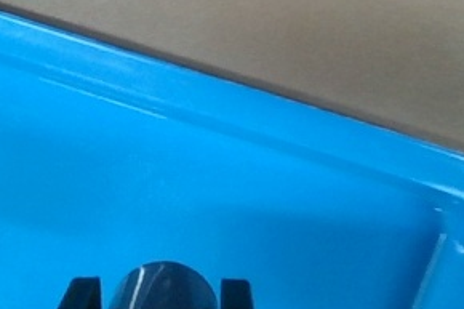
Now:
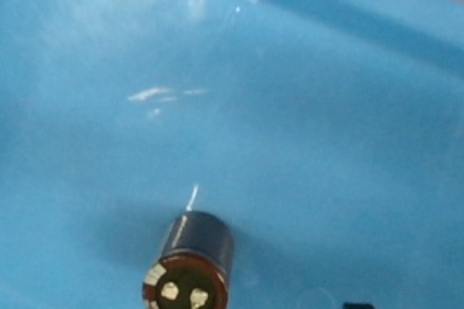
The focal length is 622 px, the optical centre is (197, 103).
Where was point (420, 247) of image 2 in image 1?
hidden
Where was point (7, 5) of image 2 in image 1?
out of view
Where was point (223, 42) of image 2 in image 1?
out of view
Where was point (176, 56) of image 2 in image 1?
out of view
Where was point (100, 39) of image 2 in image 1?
out of view
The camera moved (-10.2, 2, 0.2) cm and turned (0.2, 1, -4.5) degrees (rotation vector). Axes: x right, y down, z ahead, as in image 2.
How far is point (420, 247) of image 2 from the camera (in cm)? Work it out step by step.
Same point in image 1: hidden, so can't triangulate
Depth by eye ~ 25.2 cm
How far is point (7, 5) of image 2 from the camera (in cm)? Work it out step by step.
Same point in image 1: out of view, so can't triangulate
Depth by eye ~ 25.4 cm
